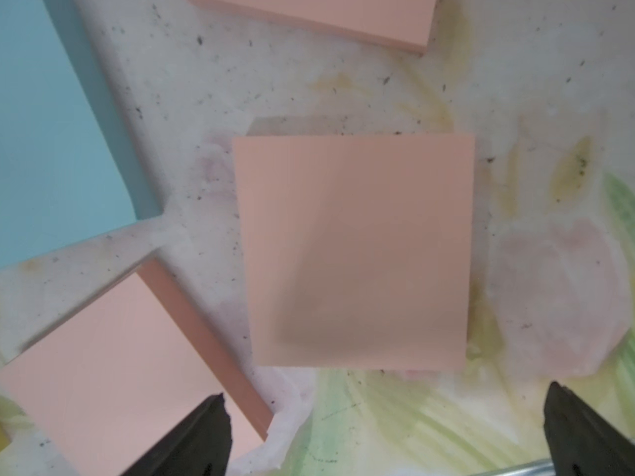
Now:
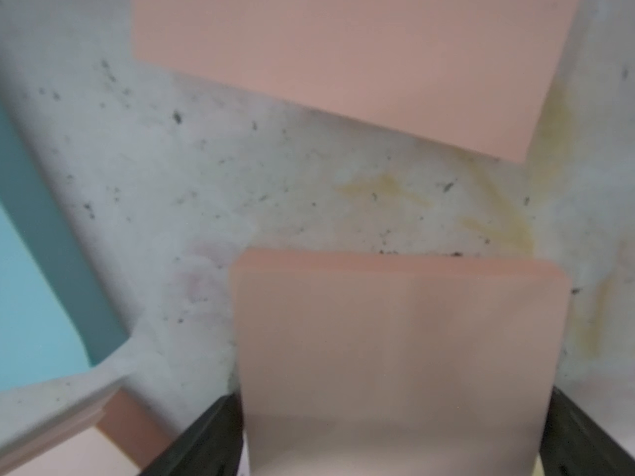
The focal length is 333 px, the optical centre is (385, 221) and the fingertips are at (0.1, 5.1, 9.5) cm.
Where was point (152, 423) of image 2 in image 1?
[177, 289]
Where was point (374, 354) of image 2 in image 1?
[336, 201]
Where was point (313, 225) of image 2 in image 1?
[292, 115]
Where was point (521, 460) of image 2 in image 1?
[459, 301]
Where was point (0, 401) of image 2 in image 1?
[68, 271]
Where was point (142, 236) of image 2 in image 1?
[174, 130]
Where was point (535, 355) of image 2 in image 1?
[456, 200]
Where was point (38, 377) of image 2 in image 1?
[102, 230]
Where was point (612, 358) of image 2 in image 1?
[529, 218]
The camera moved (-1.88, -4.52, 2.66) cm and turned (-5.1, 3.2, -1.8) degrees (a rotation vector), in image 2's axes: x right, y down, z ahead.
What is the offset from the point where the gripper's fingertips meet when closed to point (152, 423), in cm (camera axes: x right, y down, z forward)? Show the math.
In image 1: (177, 289)
Lens distortion: small
With the camera's turn undone = (177, 289) rotated by (5.1, -3.2, 1.8) degrees = (152, 254)
Shift in y = 254 − 423 = -169 px
Pixels from centre = 254 − 221 = 33 px
Depth = (focal length × move down − pixels from centre × move ahead) ÷ shift = (333 × (-4.52) − 33 × 2.66) ÷ (-169) = (-1505.16 − 87.78) ÷ (-169) = -1592.94 ÷ (-169) = 9.4 cm
Right of the camera ≈ -6.6 cm
Down from the camera ≈ 5.4 cm
From the fingertips = (right, down, depth) − fingertips = (-6.6, 5.4, 9.4) − (0.1, 5.1, 9.5) = (-6.7, 0.3, -0.1) cm
Between the fingers? no
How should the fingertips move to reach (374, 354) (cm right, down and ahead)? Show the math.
In image 1: (336, 201)
Lens distortion: small
With the camera's turn undone = (336, 201) rotated by (5.1, -3.2, 1.8) degrees = (317, 169)
Shift in y = 169 − 354 = -185 px
Pixels from centre = 169 − 221 = -52 px
Depth = (focal length × move down − pixels from centre × move ahead) ÷ shift = (333 × (-4.52) − (-52) × 2.66) ÷ (-185) = (-1505.16 − (-138.32)) ÷ (-185) = -1366.84 ÷ (-185) = 7.4 cm
Right of the camera ≈ -0.2 cm
Down from the camera ≈ 2.8 cm
From the fingertips = (right, down, depth) − fingertips = (-0.2, 2.8, 7.4) − (0.1, 5.1, 9.5) = (-0.3, -2.3, -2.1) cm
Between the fingers? no
